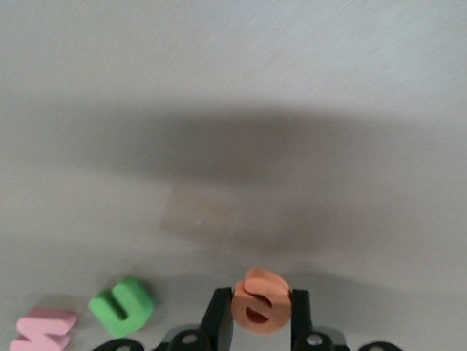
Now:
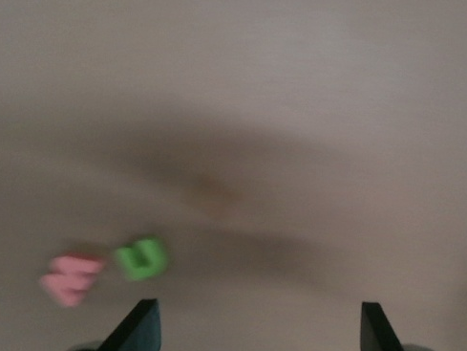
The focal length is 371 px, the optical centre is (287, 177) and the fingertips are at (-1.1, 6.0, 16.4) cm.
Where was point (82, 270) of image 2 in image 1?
[51, 332]
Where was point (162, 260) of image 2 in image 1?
[142, 309]
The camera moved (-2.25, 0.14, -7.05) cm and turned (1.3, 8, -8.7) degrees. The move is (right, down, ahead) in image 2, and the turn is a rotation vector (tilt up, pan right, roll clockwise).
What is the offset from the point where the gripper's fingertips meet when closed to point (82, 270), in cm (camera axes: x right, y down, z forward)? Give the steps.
Same point in image 1: (51, 332)
Lens distortion: small
Corrected for the turn = (51, 332) rotated by (-1.3, -8, 8.7) degrees = (-57, 314)
Shift in x = -57 - 82 = -139 px
Pixels from centre = -57 - 287 = -344 px
Depth = (focal length × move right - pixels from centre × move ahead) / shift = (371 × (-2.25) - (-344) × (-7.05)) / (-139) = (-834.75 - 2425.2) / (-139) = -3259.95 / (-139) = 23.5 cm
Right of the camera ≈ -13.2 cm
Down from the camera ≈ 5.9 cm
From the fingertips = (right, down, depth) - fingertips = (-13.2, 5.9, 23.5) - (-1.1, 6.0, 16.4) = (-12.1, -0.1, 7.1) cm
Would closing now pinch that exact spot? no
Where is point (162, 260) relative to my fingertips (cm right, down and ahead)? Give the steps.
Same point in image 1: (142, 309)
Lens distortion: small
Corrected for the turn = (142, 309) rotated by (-1.3, -8, 8.7) degrees = (56, 299)
Shift in x = 56 - 162 = -106 px
Pixels from centre = 56 - 287 = -231 px
Depth = (focal length × move right - pixels from centre × move ahead) / shift = (371 × (-2.25) - (-231) × (-7.05)) / (-106) = (-834.75 - 1628.55) / (-106) = -2463.3 / (-106) = 23.2 cm
Right of the camera = (x - centre x) × depth / focal length = (162 - 287) × 23.2 / 371 = -7.8 cm
Down from the camera = (y - centre y) × depth / focal length = (260 - 177) × 23.2 / 371 = 5.2 cm
From the fingertips = (right, down, depth) - fingertips = (-7.8, 5.2, 23.2) - (-1.1, 6.0, 16.4) = (-6.7, -0.8, 6.8) cm
Would closing now pinch that exact spot? no
